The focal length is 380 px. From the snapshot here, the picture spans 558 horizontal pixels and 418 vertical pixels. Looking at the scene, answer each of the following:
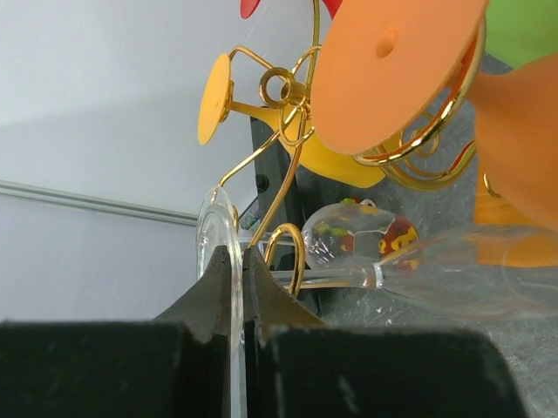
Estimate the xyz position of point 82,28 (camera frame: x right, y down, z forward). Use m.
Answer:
(-0.294, -0.271, 0.535)

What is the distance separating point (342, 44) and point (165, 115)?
63.4 cm

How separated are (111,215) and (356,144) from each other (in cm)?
100.0

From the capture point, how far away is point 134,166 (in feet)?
2.819

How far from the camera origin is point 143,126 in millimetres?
740

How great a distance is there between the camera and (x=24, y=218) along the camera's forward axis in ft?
2.867

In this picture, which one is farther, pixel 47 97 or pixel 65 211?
pixel 65 211

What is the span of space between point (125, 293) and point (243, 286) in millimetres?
940

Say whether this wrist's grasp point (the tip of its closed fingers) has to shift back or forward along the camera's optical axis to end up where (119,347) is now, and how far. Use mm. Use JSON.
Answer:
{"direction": "back", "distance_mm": 117}

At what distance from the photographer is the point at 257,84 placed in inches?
26.23

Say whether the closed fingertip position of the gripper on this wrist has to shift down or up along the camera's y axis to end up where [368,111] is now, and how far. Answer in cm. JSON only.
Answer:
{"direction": "up", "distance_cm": 4.8}

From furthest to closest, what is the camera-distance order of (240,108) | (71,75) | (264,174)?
(71,75) → (264,174) → (240,108)

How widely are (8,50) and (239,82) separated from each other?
373 millimetres

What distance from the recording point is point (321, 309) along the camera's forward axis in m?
0.686

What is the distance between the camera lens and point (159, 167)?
0.867m

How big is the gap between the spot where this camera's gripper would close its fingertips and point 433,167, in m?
0.448

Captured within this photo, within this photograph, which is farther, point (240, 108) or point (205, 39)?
point (205, 39)

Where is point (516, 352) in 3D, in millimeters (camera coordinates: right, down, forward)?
(239, 145, 403)

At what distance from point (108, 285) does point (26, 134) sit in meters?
0.407

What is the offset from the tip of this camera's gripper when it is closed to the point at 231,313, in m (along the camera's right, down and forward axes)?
(0.005, 0.006, -0.064)

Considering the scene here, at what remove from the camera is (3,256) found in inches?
32.19

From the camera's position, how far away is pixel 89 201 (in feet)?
3.138

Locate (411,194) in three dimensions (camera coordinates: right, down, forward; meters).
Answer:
(0.188, -0.020, 0.556)

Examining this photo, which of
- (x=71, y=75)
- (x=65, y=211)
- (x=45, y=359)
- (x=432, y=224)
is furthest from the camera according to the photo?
(x=65, y=211)

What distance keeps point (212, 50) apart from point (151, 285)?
25.25 inches

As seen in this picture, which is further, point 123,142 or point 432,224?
point 123,142

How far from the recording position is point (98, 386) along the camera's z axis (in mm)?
30
